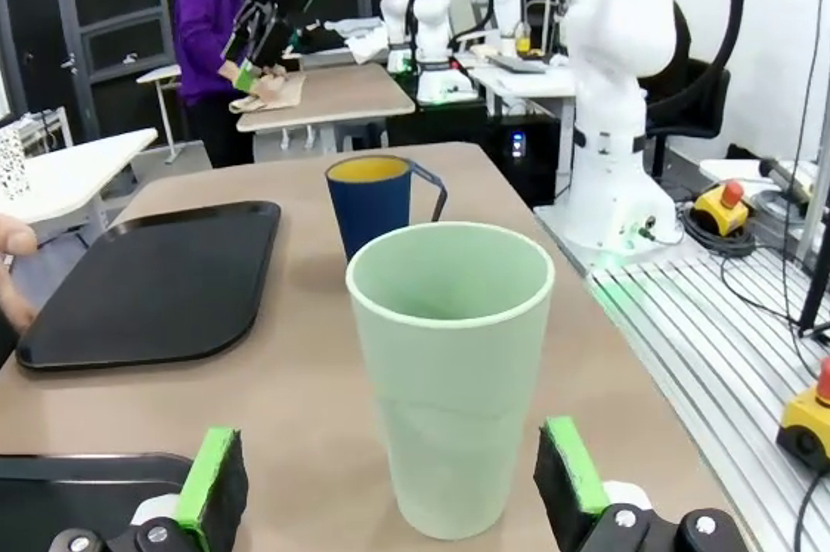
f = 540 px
From this vantage point, how far off is the tumbler? I need it in centimeters.
20.2 centimetres or so.
From this vantage point, how far off is the mug? I need it in centimeters.
45.3 centimetres or so.
How wide is the tumbler where the fingers would close on it? I need it in centimeters.
7.4 centimetres or so.
What is the distance between the mug at (369, 201) and the tumbler at (451, 369), measured point to point? I need it in centimeters.
Around 27.5 centimetres, point to point.
